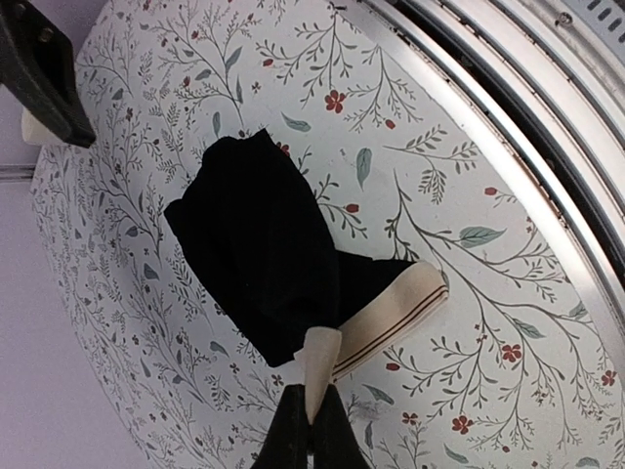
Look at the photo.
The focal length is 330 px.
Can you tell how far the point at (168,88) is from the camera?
About 33.8 cm
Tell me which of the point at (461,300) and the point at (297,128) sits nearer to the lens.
The point at (461,300)
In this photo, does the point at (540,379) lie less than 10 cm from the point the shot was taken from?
No
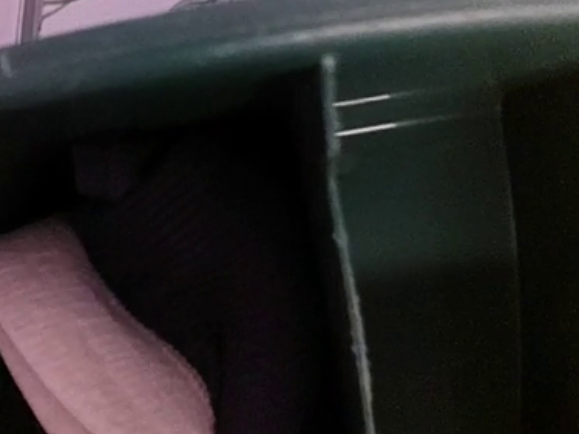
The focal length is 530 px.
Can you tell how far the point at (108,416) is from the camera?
About 7.6 cm
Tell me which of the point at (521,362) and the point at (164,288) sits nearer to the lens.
The point at (164,288)
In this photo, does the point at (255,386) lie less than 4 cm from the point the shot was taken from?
No
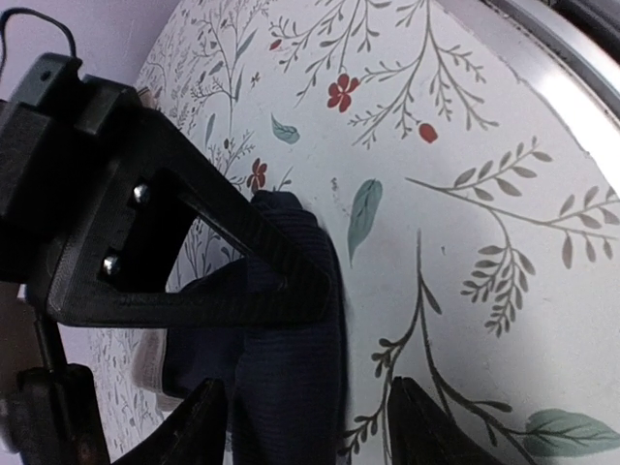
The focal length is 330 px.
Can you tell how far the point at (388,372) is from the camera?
About 10.0 cm
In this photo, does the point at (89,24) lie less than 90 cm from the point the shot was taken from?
Yes
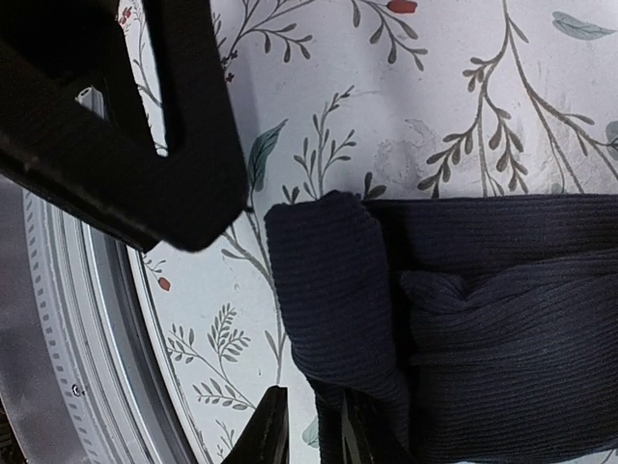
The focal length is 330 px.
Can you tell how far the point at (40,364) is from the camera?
About 22.3 cm
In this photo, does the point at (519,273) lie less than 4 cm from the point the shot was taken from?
No
